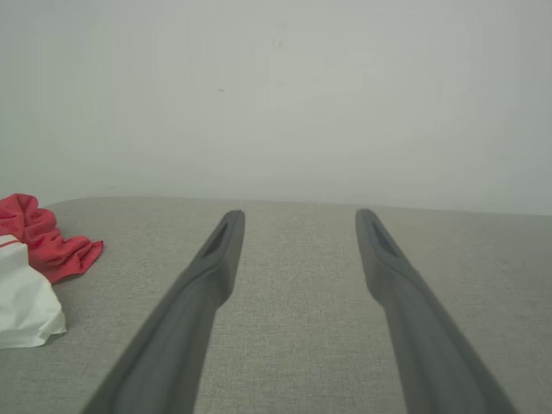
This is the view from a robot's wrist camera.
[request] what is distance of the surface at (x=79, y=374) to the camera
[reply] It's roughly 234 mm from the lens.
[request] Which one is farther, camera-wise: the surface at (x=466, y=83) or the surface at (x=92, y=246)?
[reply] The surface at (x=466, y=83), I'd say.
[request] What is the depth value of the surface at (x=517, y=74)?
[reply] It's roughly 501 mm from the lens.
[request] Let me know the depth of the surface at (x=309, y=56).
[reply] 522 mm, roughly.
[request] Work out how far the surface at (x=493, y=99) is from the camera's viewpoint.
[reply] 527 mm or so.
